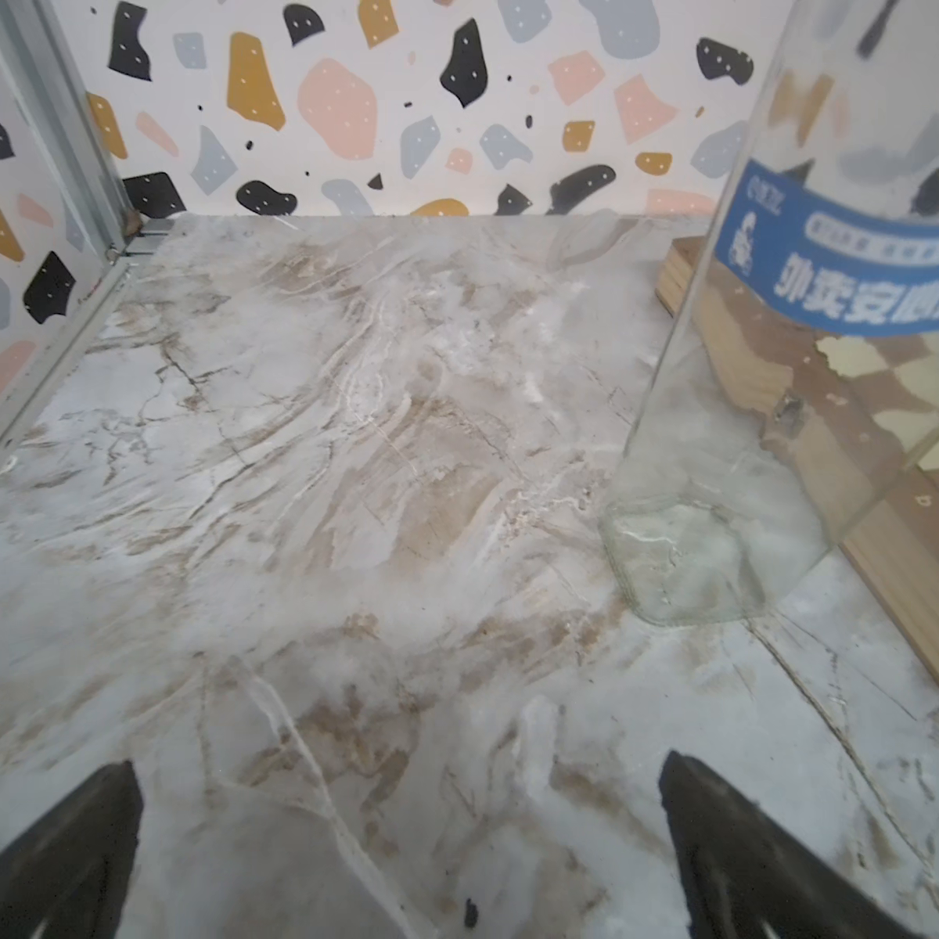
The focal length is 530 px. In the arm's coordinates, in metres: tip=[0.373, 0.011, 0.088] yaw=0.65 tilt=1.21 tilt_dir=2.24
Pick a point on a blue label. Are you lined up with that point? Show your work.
Blue label: at (927, 276)
Where the gripper would land if lowered vertically: (410, 869)
Error right in the picture ≈ 0.094 m
Error up in the picture ≈ 0.061 m
Picture right, in the arm's axes = (cos(yaw), sin(yaw)) = (cos(0.65), sin(0.65)) = (0.796, 0.605)
Picture up, in the arm's axes = (-sin(yaw), cos(yaw)) = (-0.605, 0.796)
Move = error right × picture right + error up × picture up = 0.094 × (0.796, 0.605) + 0.061 × (-0.605, 0.796) = (0.038, 0.105) m
Goal = tip + move = (0.373, 0.011) + (0.038, 0.105) = (0.411, 0.116) m
Length of the move = √(0.038² + 0.105²) = 0.112 m
Lined up (within 0.02 m)? 0.112 ≥ 0.02, so no
